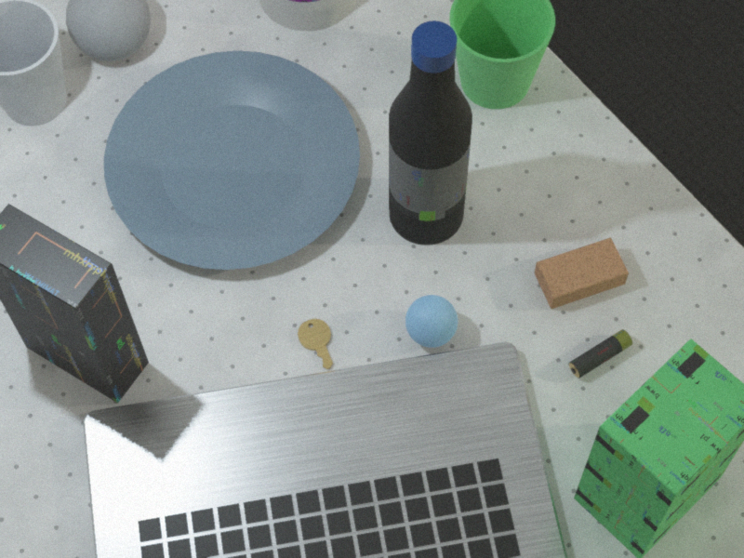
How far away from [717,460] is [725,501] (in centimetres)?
11.6

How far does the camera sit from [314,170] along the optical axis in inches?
45.84

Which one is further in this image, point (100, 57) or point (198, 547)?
point (100, 57)

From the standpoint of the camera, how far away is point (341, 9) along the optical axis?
4.029 ft

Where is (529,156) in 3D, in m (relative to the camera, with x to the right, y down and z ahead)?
(0.129, -0.100, 1.177)

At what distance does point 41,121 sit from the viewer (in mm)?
1190

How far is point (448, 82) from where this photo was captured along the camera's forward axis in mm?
973

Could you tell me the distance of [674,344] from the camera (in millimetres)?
1099

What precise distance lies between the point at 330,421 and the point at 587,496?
194 mm

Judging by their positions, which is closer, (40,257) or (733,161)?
(40,257)

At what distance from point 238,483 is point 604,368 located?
0.946ft

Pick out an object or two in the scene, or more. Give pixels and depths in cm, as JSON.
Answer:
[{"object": "key", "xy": [316, 338], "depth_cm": 110.1}, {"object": "battery", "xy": [601, 353], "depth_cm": 108.1}]

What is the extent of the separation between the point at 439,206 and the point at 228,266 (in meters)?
0.17

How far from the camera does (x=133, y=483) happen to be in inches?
41.01

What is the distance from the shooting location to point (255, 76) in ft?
3.94

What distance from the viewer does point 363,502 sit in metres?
1.03

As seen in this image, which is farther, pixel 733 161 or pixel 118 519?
pixel 733 161

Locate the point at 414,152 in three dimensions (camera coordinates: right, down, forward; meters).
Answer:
(0.030, -0.089, 1.022)
